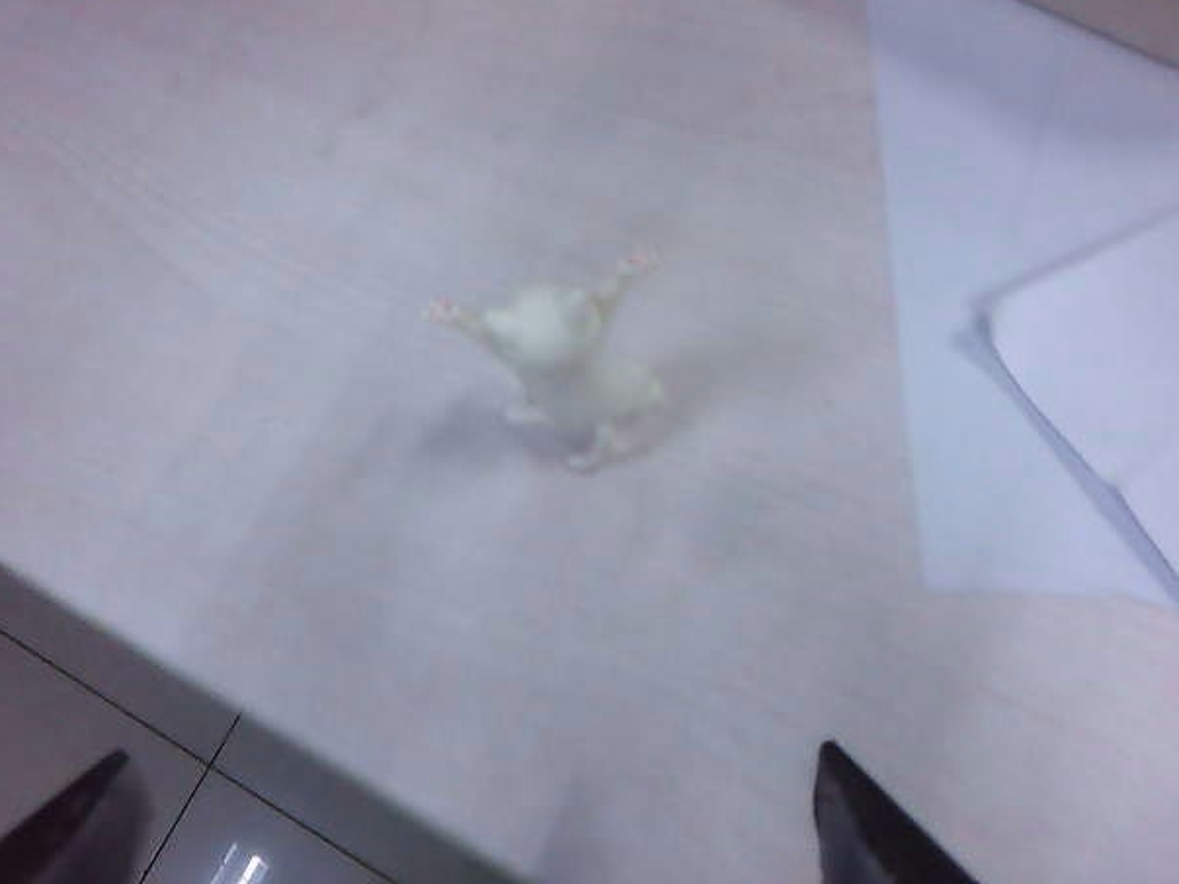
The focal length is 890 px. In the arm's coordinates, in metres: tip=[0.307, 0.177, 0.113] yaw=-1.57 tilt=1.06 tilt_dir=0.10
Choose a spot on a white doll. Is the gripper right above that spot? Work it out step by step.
White doll: pixel (547, 332)
Where the gripper would land: (603, 824)
Gap right in the image ≈ -0.002 m
Gap up in the image ≈ 0.076 m
Image right, in the arm's axes = (cos(yaw), sin(yaw)) = (cos(-1.57), sin(-1.57)) = (0.001, -1.000)
Image up, in the arm's axes = (-sin(yaw), cos(yaw)) = (1.000, 0.001)
Move = gap right × image right + gap up × image up = -0.002 × (0.001, -1.000) + 0.076 × (1.000, 0.001) = (0.076, 0.002) m
Goal = tip + move = (0.307, 0.177) + (0.076, 0.002) = (0.383, 0.179) m
Distance to move = √(0.076² + 0.002²) = 0.076 m
Lined up (within 0.02 m)? 0.076 ≥ 0.02, so no
